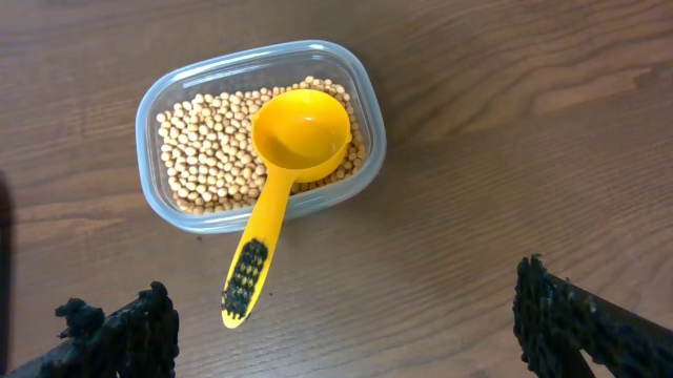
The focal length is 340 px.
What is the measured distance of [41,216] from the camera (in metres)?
0.283

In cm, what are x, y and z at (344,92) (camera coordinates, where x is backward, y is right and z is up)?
(-24.7, 0.8, 6.8)

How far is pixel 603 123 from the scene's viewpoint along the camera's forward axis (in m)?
0.303

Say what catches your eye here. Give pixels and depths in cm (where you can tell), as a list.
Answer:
- yellow scoop (300, 132): 24.4 cm
- clear tub (366, 113)

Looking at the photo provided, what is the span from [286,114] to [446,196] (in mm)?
147

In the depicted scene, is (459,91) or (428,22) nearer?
(459,91)

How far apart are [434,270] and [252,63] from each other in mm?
208

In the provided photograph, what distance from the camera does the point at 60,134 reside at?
0.991 feet

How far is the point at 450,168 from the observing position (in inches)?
11.49

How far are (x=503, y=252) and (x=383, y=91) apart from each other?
17.1cm

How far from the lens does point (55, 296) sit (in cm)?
26.6

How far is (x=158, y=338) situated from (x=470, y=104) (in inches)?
11.84

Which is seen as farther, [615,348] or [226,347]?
[226,347]

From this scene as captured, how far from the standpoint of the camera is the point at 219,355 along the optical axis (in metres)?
0.255

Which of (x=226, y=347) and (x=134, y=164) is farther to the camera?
(x=134, y=164)

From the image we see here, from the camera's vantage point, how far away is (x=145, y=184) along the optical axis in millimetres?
214

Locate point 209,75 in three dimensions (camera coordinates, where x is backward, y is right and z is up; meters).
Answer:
(-0.239, -0.087, 0.079)

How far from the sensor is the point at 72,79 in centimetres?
31.7
